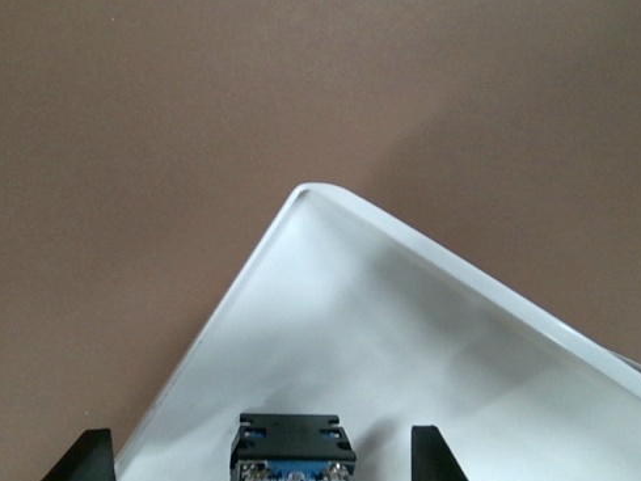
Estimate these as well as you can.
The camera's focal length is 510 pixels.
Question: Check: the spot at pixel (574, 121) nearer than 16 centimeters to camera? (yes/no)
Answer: no

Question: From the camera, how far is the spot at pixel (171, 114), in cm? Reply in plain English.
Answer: The spot at pixel (171, 114) sits 28.8 centimeters from the camera.

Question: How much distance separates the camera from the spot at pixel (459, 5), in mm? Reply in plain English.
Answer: The depth of the spot at pixel (459, 5) is 301 millimeters.

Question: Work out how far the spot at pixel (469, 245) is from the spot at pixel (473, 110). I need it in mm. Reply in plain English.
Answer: Measured in 3D, the distance from the spot at pixel (469, 245) to the spot at pixel (473, 110) is 82 millimeters.

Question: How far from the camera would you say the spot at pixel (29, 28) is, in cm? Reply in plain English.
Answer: The camera is separated from the spot at pixel (29, 28) by 27.2 centimeters.

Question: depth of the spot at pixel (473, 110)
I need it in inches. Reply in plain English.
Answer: The range from the camera to the spot at pixel (473, 110) is 12.2 inches.

